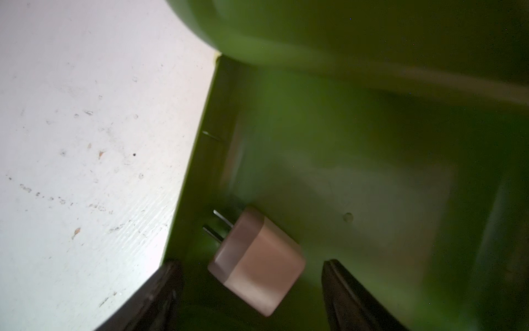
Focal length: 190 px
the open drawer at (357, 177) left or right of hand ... right
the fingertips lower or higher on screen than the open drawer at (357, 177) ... lower
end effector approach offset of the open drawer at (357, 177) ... 0.049 metres
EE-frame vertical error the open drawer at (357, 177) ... 0.024 metres up
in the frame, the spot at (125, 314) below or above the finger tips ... below
